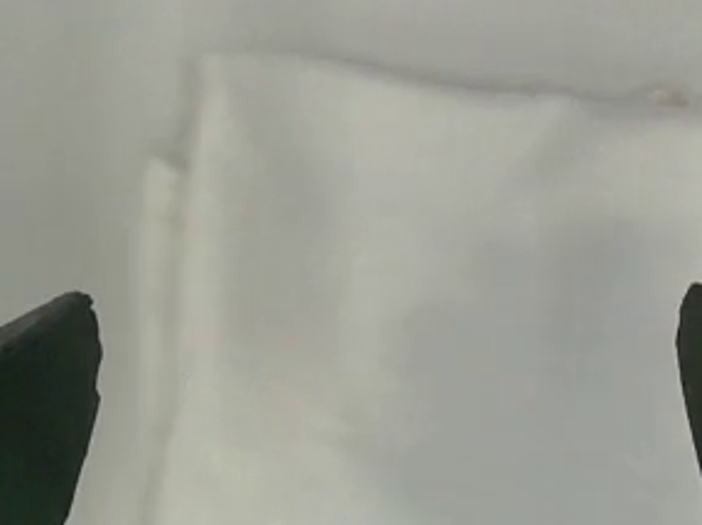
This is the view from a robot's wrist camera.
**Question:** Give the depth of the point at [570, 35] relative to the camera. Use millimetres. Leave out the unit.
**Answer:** 394

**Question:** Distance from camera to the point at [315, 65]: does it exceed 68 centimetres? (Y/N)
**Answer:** N.

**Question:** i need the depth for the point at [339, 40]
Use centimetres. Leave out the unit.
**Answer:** 38.2

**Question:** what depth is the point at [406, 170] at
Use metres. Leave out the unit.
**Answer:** 0.375

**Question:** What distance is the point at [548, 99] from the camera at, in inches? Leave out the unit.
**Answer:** 14.9

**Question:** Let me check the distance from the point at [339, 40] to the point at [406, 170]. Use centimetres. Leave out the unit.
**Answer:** 5.9

